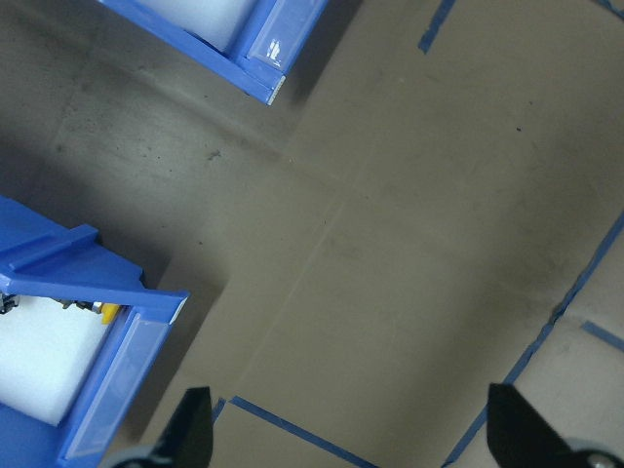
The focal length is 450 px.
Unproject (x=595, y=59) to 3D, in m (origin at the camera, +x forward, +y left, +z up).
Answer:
(0.373, -0.232, 0.144)

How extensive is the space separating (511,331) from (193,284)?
0.30 metres

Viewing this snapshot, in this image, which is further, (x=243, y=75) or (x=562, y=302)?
(x=562, y=302)

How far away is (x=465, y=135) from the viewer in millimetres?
388

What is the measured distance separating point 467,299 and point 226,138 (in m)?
0.26

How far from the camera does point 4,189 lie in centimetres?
40.7

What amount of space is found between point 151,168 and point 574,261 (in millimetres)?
390

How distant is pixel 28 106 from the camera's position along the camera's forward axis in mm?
391

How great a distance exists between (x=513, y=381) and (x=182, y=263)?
33.4 centimetres

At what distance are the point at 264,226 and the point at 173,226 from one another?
84mm

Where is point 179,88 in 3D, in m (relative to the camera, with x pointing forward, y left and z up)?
(0.385, 0.116, 0.124)

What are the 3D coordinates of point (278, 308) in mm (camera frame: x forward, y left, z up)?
(425, 35, -71)

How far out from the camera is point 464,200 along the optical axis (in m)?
0.40

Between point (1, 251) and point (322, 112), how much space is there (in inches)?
10.09

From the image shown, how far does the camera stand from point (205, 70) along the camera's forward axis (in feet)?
1.25

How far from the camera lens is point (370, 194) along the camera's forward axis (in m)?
0.40

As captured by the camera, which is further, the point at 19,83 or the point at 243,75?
the point at 19,83

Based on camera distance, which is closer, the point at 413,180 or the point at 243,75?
the point at 243,75

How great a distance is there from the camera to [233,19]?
0.36m

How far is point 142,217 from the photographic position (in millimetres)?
410

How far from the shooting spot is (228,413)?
44.9cm
